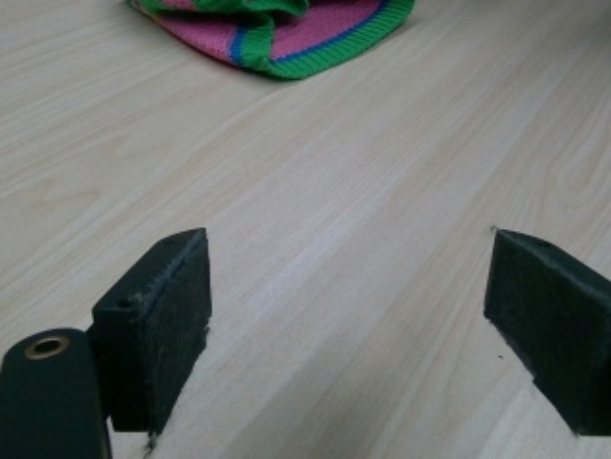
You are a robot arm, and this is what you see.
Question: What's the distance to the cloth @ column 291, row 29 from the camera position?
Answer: 27.0 centimetres

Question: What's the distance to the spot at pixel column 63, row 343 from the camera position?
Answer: 6.8 centimetres

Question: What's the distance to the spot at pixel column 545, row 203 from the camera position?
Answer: 19.2 centimetres

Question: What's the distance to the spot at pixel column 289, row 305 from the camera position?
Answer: 15.7 centimetres

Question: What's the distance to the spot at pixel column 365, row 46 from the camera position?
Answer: 26.3 centimetres

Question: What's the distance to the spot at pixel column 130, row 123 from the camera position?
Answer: 21.5 centimetres

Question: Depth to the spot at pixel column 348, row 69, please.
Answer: 25.2 centimetres

